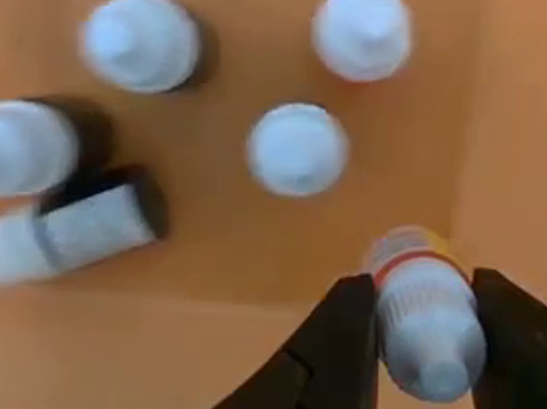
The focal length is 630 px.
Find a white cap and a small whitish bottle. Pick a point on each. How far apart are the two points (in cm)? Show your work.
White cap: at (363, 26), depth ≈ 11.2 cm
Small whitish bottle: at (99, 216), depth ≈ 12.7 cm
Gap in the image plane ≈ 6.3 cm
Depth gap = 12.7 - 11.2 = 1.5 cm
Straight-line distance = √(gap in the image plane² + depth gap²) = √(6.3² + 1.5²) = 6.5 cm
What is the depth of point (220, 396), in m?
0.155
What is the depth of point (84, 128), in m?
0.133
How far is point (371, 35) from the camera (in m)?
0.113
